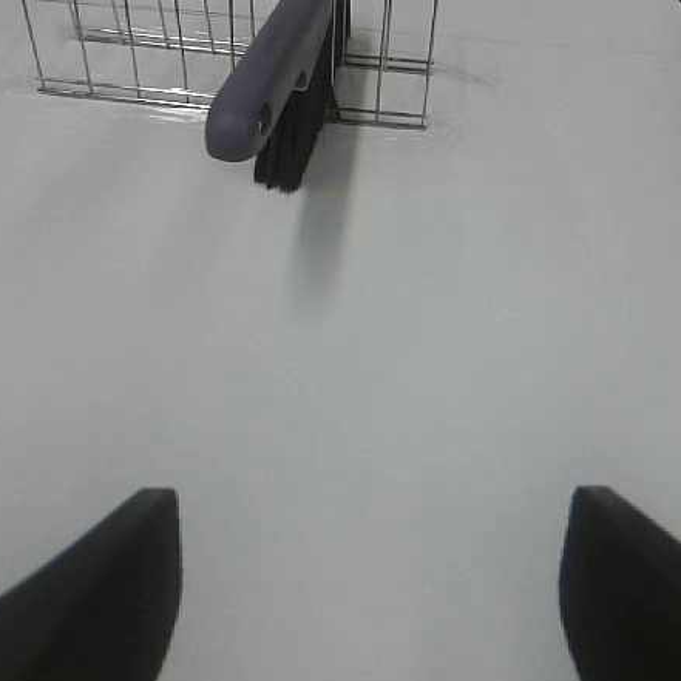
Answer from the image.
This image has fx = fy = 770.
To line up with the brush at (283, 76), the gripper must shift left.
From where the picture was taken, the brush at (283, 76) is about 0.392 m away.
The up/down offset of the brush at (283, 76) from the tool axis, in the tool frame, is 0.059 m up.
